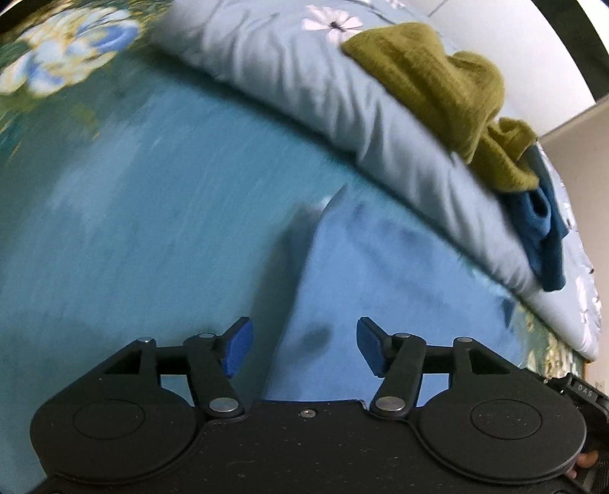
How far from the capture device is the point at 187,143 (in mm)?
240

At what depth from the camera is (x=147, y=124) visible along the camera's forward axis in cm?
22.4

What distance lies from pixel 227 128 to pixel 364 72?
0.162 metres

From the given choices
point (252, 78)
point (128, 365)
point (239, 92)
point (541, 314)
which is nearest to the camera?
point (128, 365)

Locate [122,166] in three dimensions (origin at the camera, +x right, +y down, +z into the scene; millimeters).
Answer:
(-165, -76, 203)

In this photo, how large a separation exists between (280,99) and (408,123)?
0.135 meters

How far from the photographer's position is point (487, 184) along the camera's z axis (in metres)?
0.335

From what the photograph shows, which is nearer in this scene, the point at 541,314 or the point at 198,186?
the point at 198,186

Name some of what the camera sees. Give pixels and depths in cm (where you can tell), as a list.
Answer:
- light blue cloth (380, 274)
- dark teal garment (544, 236)
- olive sweater (437, 83): 24.5 cm
- pale grey-blue duvet (342, 106): 25.7 cm

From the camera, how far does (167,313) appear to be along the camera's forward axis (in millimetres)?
191

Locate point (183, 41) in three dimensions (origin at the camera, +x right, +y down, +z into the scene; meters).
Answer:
(-0.123, -0.205, 0.200)

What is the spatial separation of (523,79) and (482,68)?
147.3 centimetres

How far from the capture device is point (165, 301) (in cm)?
19.2

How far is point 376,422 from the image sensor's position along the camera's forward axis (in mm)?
54

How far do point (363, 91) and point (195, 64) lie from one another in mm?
173

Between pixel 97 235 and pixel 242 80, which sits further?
pixel 242 80

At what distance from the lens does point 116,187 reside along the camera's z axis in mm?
196

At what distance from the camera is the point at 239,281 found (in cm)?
22.6
